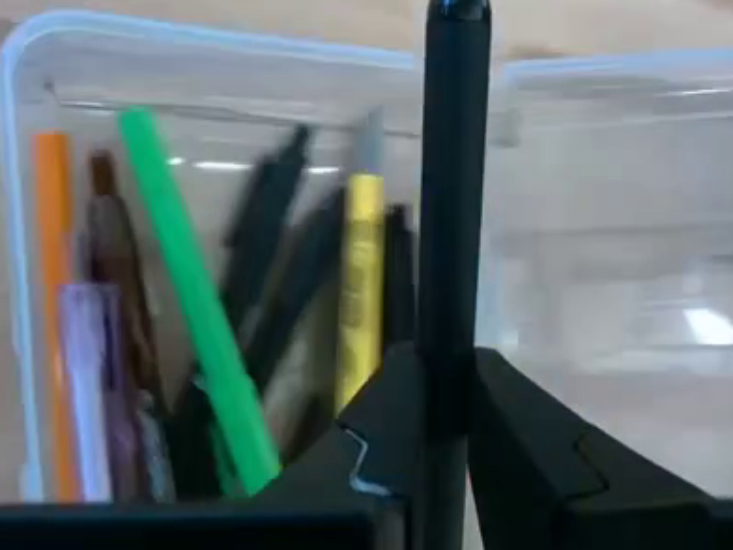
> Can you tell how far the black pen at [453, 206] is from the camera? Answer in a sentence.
It's about 8.9 cm away.
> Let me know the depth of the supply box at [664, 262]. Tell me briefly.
Around 32.6 cm.
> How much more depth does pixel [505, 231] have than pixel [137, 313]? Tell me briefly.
Looks like 9.2 cm.
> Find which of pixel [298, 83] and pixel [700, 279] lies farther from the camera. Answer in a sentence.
It's pixel [700, 279].
